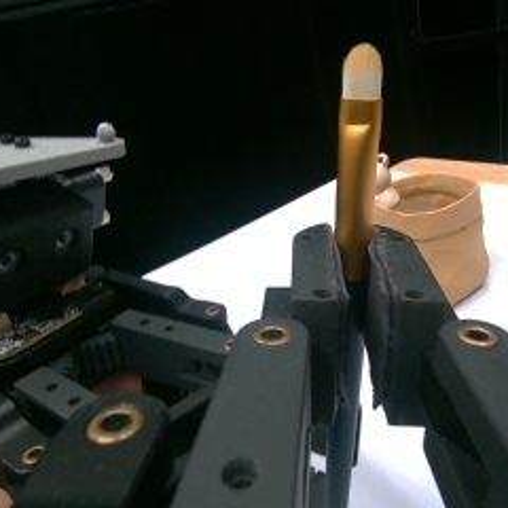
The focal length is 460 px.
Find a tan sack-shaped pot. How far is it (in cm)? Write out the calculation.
Location: (454, 259)
Edge pixels: (402, 178), (488, 268)
Apparent size = sqrt((488 - 402)^2 + (268 - 178)^2) = 124 px
Physical size ≈ 9.0 cm
Distance from the camera = focal length * physical size / apparent size = 460 * 9.0 / 124 = 33.4 cm
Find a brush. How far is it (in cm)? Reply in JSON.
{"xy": [360, 79], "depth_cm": 8.7}
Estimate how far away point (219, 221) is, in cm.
118.9
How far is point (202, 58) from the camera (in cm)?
108.3
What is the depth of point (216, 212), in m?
1.181
